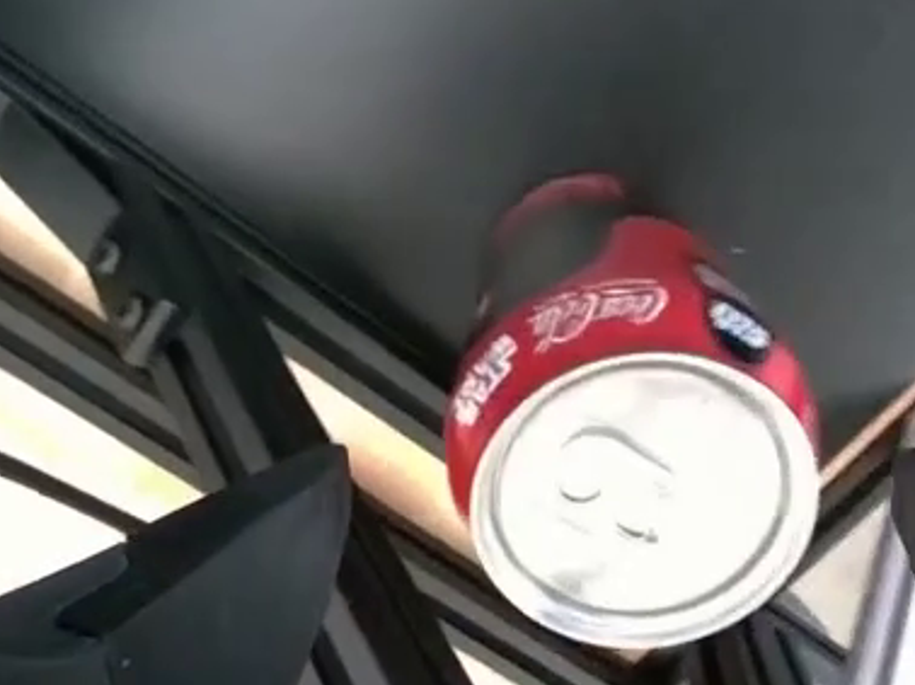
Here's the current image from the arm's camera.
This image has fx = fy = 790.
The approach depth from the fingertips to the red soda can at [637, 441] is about 3.0 cm.
